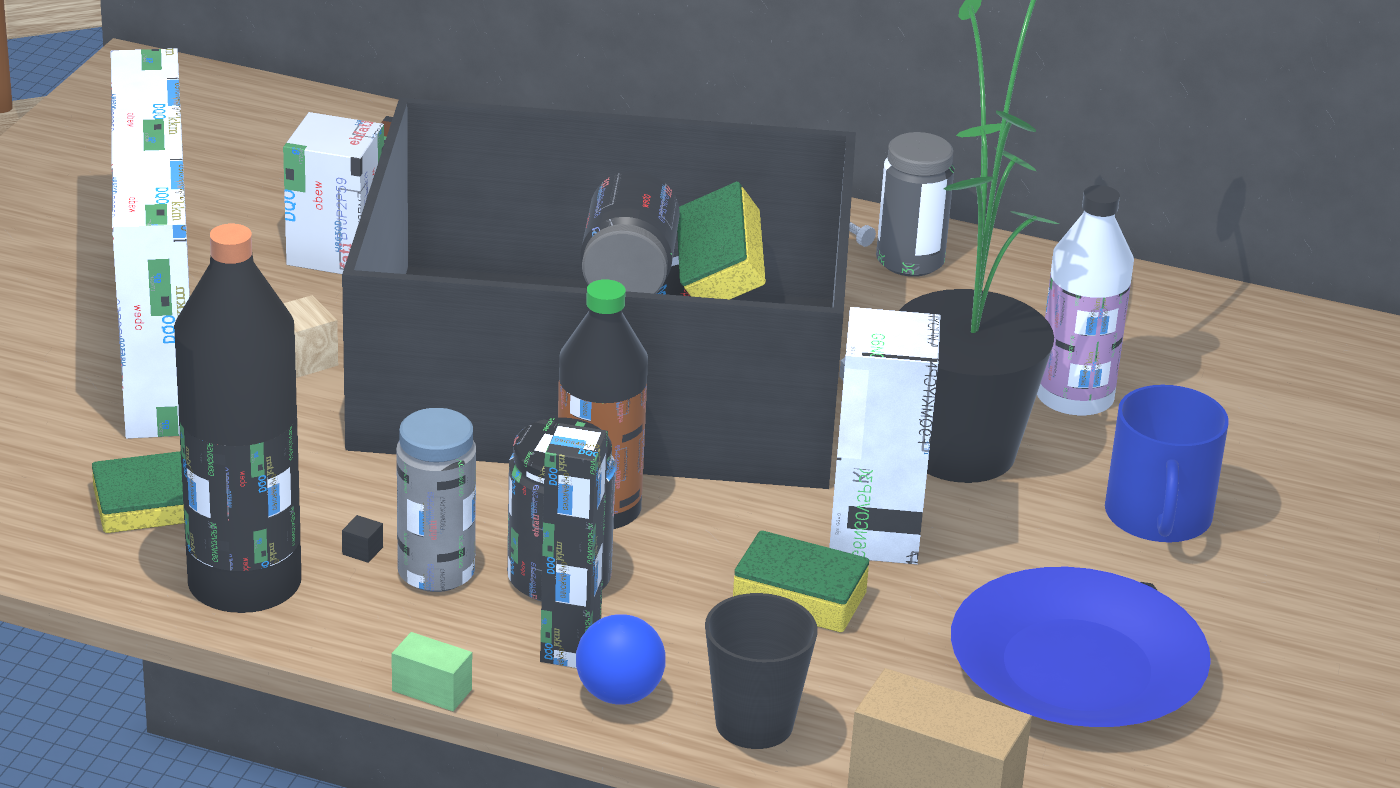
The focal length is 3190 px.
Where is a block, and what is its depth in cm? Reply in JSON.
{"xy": [432, 671], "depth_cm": 234.2}
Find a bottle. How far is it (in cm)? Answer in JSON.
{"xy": [1087, 308], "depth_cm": 266.5}
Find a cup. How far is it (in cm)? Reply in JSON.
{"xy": [758, 666], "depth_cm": 227.8}
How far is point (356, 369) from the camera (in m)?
2.585
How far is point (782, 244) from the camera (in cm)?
283.0
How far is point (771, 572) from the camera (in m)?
2.460
